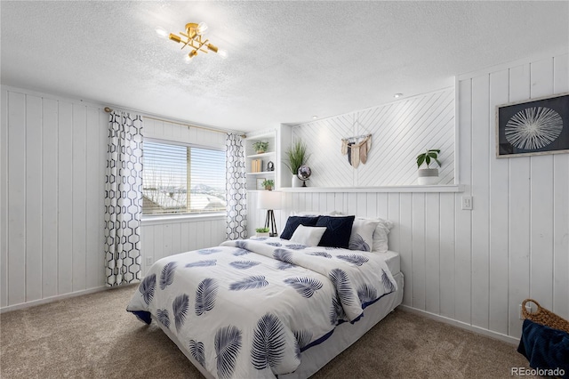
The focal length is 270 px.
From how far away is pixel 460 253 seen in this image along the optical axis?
101 inches

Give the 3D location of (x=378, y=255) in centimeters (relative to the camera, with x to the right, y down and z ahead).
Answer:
(93, 66, 267)

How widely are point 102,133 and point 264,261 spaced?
8.94 ft

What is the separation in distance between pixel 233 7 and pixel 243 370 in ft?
6.65

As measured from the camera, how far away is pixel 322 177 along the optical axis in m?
4.01

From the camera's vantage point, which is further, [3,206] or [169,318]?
[3,206]

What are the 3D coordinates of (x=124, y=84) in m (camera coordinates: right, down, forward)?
(-1.63, -1.07, 2.73)

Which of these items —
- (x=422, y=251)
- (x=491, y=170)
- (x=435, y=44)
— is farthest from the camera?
(x=422, y=251)

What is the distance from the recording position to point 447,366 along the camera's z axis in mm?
1936

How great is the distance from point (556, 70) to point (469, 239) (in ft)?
4.93

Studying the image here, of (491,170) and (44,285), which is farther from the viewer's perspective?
(44,285)

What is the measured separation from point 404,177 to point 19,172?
167 inches

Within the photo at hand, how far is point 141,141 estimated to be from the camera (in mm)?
3646

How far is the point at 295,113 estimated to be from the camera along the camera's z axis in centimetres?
373

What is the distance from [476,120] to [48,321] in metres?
4.44

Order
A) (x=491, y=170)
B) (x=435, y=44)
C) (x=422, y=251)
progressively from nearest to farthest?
(x=435, y=44), (x=491, y=170), (x=422, y=251)

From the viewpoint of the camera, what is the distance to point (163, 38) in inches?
76.2

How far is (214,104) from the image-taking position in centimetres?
336

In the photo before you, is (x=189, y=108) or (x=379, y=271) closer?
(x=379, y=271)

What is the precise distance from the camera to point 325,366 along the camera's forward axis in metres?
1.94

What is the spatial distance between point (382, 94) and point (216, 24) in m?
1.99

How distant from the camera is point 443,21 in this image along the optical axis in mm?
1749

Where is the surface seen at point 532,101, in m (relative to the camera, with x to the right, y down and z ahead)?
(2.02, -0.71, 2.18)
